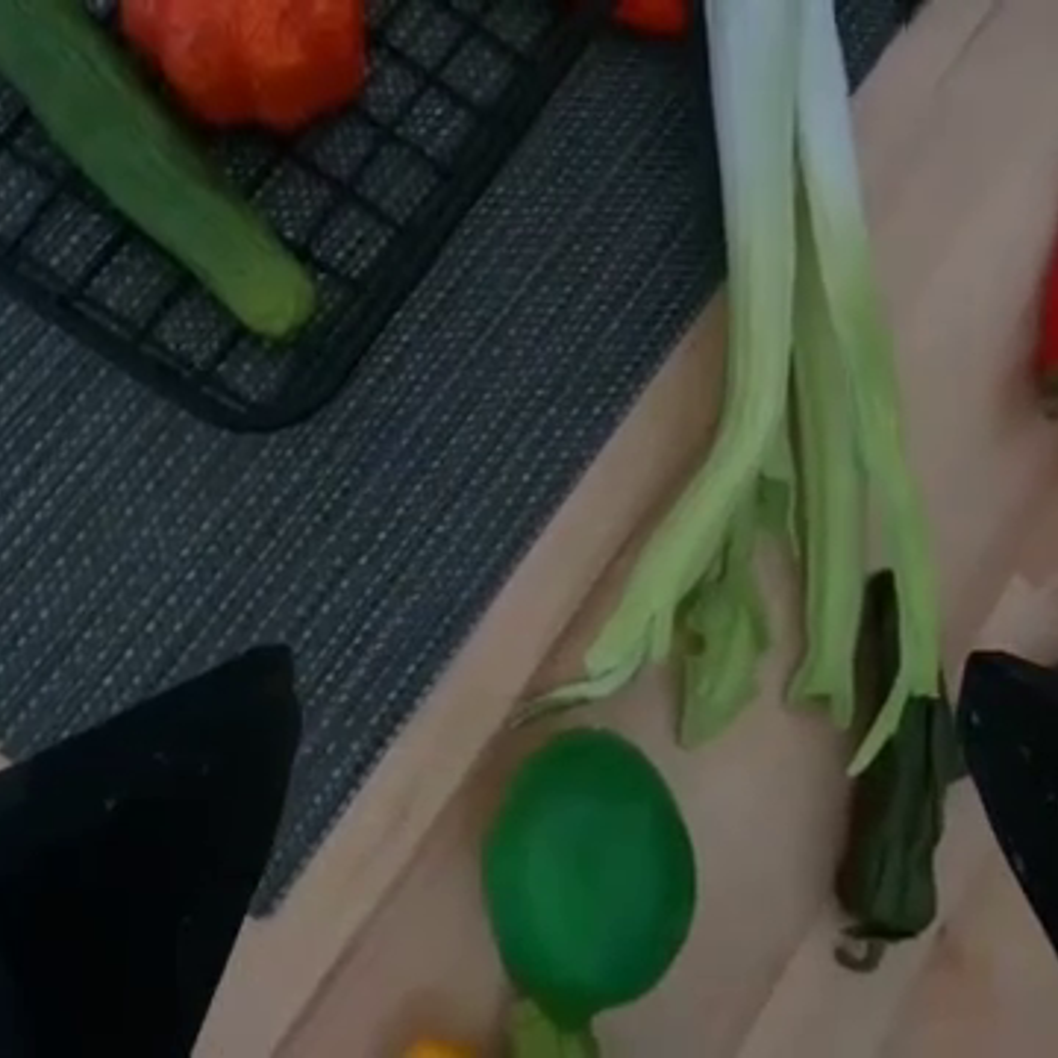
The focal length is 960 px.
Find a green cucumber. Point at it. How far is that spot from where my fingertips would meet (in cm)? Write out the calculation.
Where the fingertips would meet: at (647, 705), depth ≈ 11.0 cm
Green cucumber: at (54, 54), depth ≈ 29.5 cm
Forward = object depth - fingertip depth = 29.5 - 11.0 = 18.5 cm
Right of the fingertips ≈ -16.9 cm
Down from the fingertips ≈ -17.1 cm
Distance = sqrt(forward^2 + right^2 + down^2) = sqrt(18.5^2 + (-16.9)^2 + (-17.1)^2) = 30.3 cm
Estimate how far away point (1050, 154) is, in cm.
41.6
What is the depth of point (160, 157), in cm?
30.0
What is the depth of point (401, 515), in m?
0.337
